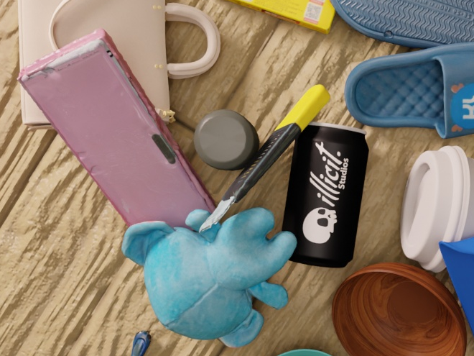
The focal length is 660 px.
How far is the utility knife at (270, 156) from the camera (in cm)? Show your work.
Edges: (325, 87), (199, 232)
Real size across the view ≈ 19.0 cm
Apparent size = √((325 - 199)² + (232 - 87)²) = 192 px
Distance from the camera = focal length · real size / apparent size = 660 · 19.0 / 192 = 65.3 cm
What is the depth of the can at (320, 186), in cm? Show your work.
Edges: (333, 124), (311, 265)
Real size across the view ≈ 15.3 cm
Apparent size = √((333 - 311)² + (265 - 124)²) = 143 px
Distance from the camera = focal length · real size / apparent size = 660 · 15.3 / 143 = 70.6 cm
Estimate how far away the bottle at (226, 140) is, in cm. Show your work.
Edges: (193, 140), (259, 140)
Real size across the view ≈ 6.9 cm
Apparent size = 259 - 193 = 66 px
Distance from the camera = focal length · real size / apparent size = 660 · 6.9 / 66 = 69.0 cm
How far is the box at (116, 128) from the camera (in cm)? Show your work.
Edges: (65, 45), (181, 227)
Real size across the view ≈ 21.6 cm
Apparent size = √((181 - 65)² + (227 - 45)²) = 216 px
Distance from the camera = focal length · real size / apparent size = 660 · 21.6 / 216 = 66.0 cm
